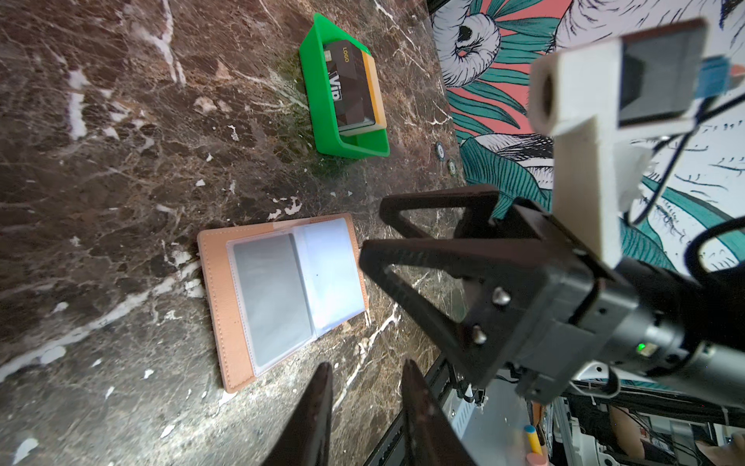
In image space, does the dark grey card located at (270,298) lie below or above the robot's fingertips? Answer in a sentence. The dark grey card located at (270,298) appears above the robot's fingertips in the photo.
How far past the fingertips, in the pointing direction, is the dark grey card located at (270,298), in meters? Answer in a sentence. Counting only the direction the gripper points, the dark grey card located at (270,298) is ahead of the jaw tips by 0.099 m.
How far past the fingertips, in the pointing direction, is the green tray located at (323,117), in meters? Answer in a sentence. Counting only the direction the gripper points, the green tray located at (323,117) is ahead of the jaw tips by 0.218 m.
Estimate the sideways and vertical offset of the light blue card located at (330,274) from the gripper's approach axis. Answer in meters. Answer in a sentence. The sideways and vertical offset from the gripper's axis to the light blue card located at (330,274) is 0.031 m left and 0.066 m down.
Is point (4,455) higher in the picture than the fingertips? No.
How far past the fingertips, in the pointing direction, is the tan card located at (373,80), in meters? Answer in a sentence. Counting only the direction the gripper points, the tan card located at (373,80) is ahead of the jaw tips by 0.293 m.
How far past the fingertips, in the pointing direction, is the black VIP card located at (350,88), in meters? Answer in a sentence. Counting only the direction the gripper points, the black VIP card located at (350,88) is ahead of the jaw tips by 0.251 m.
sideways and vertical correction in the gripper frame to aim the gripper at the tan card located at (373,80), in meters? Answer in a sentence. In the gripper's frame, pointing the fingers straight at the tan card located at (373,80) calls for a shift of 0.015 m right and 0.092 m up.
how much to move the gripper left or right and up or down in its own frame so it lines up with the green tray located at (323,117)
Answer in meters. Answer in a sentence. To center the green tray located at (323,117) on the tool axis, the gripper moves 0.039 m left and 0.060 m up.
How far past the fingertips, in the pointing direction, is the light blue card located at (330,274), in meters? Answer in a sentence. Counting only the direction the gripper points, the light blue card located at (330,274) is ahead of the jaw tips by 0.145 m.
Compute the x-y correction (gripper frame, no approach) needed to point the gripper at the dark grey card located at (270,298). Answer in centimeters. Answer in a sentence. Aligning the claw with the dark grey card located at (270,298) in gripper coordinates takes 7.2 cm left and 5.2 cm down.
